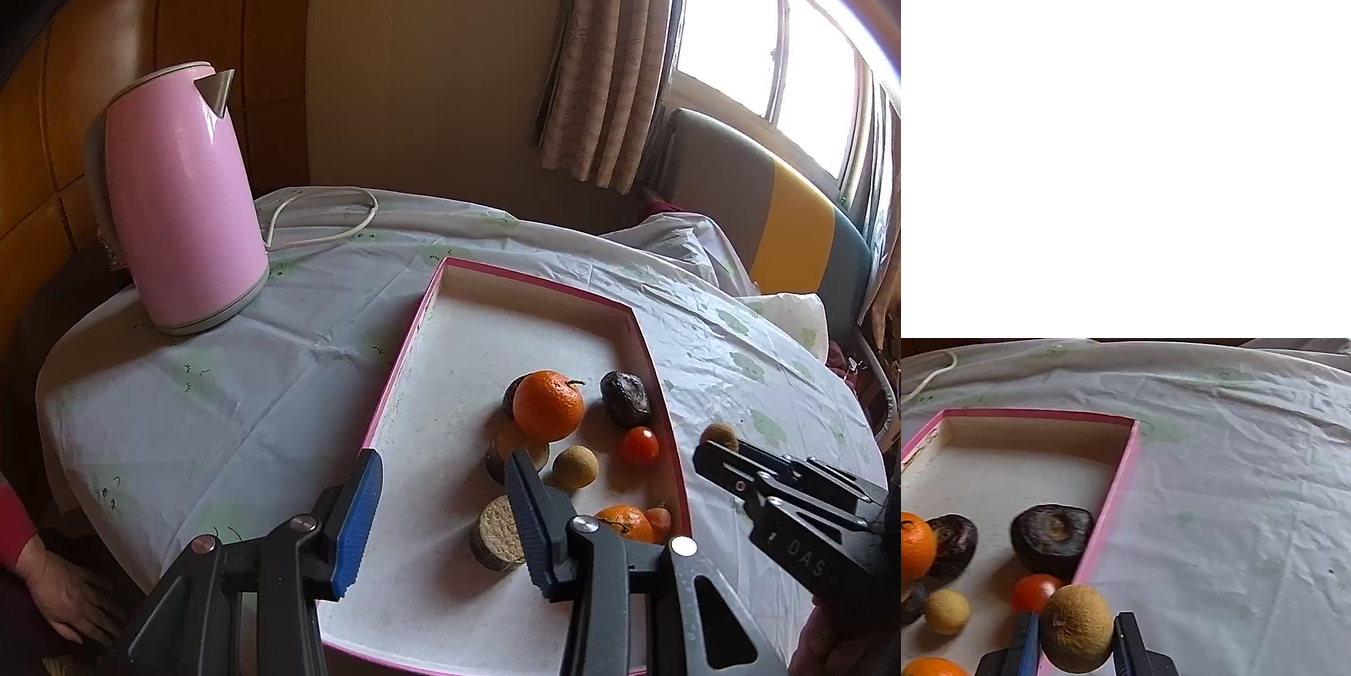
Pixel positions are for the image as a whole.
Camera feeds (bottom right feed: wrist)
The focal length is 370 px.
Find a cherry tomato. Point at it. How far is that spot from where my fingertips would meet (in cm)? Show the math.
Where the fingertips would meet: pixel (1077, 626), depth ≈ 12.9 cm
Cherry tomato: pixel (1036, 591), depth ≈ 18.0 cm
Forward = object depth - fingertip depth = 18.0 - 12.9 = 5.1 cm
Right of the fingertips ≈ -2.0 cm
Down from the fingertips ≈ -0.4 cm
Total distance = sqrt(forward^2 + right^2 + down^2) = sqrt(5.1^2 + (-2.0)^2 + (-0.4)^2) = 5.5 cm
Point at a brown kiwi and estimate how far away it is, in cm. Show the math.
Position in the image: (1076, 627)
Edges: (1076, 584), (1076, 674)
Apparent size = 674 - 584 = 90 px
Actual size ≈ 2.8 cm
Distance from the camera = focal length * actual size / apparent size = 370 * 2.8 / 90 = 11.5 cm
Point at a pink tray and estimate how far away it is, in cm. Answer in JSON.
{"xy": [1118, 482], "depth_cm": 22.1}
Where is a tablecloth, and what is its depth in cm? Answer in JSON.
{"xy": [1288, 539], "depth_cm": 20.2}
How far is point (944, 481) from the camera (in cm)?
29.1
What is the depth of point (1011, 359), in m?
0.410
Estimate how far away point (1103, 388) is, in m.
0.341
